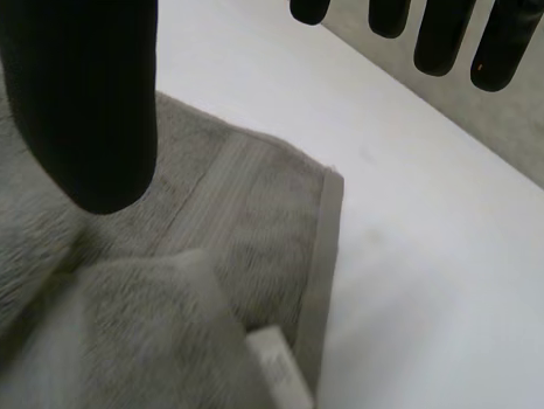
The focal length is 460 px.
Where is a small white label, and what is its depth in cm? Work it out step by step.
Pixel: (280, 371)
Endpoints: (266, 382), (298, 368)
Size in pixels = √((298 − 266)² + (382 − 368)²) = 35 px
True size ≈ 1.7 cm
Depth = focal length × true size / size in pixels = 460 × 1.7 / 35 = 22.3 cm
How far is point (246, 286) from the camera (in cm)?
26.1
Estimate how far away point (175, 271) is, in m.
0.241
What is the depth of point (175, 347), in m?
0.207
